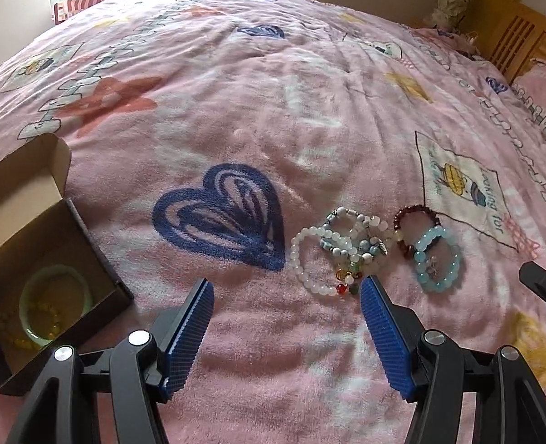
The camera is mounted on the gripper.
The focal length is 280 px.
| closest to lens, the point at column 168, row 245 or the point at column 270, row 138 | point at column 168, row 245 |
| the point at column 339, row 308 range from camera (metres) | 0.225 |
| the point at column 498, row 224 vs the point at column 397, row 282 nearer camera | point at column 397, row 282 |
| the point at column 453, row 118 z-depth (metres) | 0.467 |
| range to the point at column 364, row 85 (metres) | 0.468 |
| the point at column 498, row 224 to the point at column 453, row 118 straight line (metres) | 0.277 |
